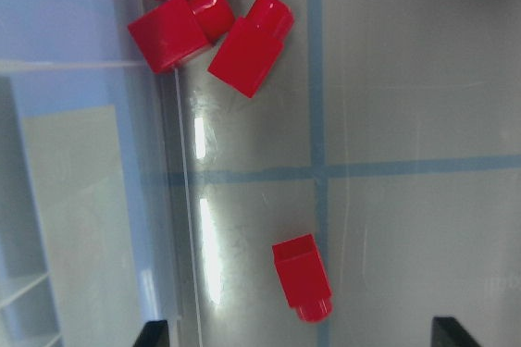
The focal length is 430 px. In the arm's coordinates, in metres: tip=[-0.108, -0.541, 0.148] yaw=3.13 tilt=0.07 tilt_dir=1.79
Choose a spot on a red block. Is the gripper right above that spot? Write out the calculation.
Red block: at (297, 260)
Where the gripper would land: (279, 214)
Error right in the picture ≈ 0.010 m
Error up in the picture ≈ -0.023 m
Picture right, in the arm's axes = (cos(yaw), sin(yaw)) = (cos(3.13), sin(3.13)) = (-1.000, 0.012)
Picture up, in the arm's axes = (-sin(yaw), cos(yaw)) = (-0.012, -1.000)
Move = error right × picture right + error up × picture up = 0.010 × (-1.000, 0.012) + (-0.023) × (-0.012, -1.000) = (-0.010, 0.023) m
Target = tip + move = (-0.108, -0.541) + (-0.010, 0.023) = (-0.118, -0.518) m
Distance to move = √((-0.010)² + 0.023²) = 0.025 m
Lined up (within 0.02 m)? 0.025 ≥ 0.02, so no
